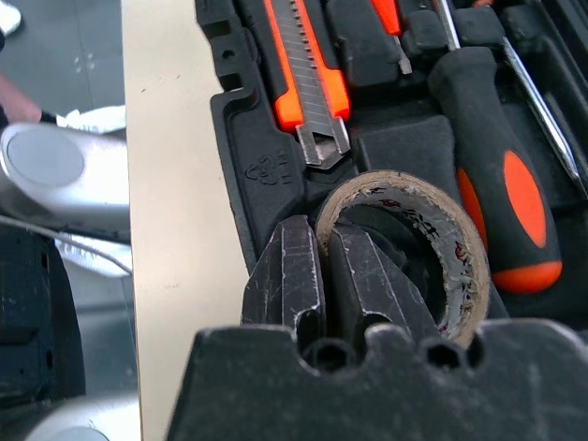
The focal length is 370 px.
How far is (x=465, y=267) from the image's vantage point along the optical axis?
0.10 metres

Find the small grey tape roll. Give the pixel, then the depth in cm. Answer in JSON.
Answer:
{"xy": [417, 237], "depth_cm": 11.7}

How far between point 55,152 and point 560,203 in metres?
0.36

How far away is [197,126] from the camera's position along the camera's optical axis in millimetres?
165

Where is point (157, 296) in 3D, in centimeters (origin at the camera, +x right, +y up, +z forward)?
(-5.2, -2.9, 14.0)

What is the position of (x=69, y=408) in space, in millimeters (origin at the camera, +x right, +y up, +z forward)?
(-153, -129, 248)

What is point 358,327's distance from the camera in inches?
2.38

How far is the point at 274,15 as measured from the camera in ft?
0.51

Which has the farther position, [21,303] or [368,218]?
[21,303]

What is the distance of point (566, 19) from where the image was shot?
0.468 feet

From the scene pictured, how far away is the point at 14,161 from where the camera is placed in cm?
29.7

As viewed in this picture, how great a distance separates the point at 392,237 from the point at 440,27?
0.302ft

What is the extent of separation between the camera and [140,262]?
0.474 feet

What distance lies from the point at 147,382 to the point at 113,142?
0.972 ft

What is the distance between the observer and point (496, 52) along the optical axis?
5.86 inches

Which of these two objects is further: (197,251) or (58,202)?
(58,202)

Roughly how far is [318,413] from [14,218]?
1.133 ft

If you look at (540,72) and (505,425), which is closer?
(505,425)
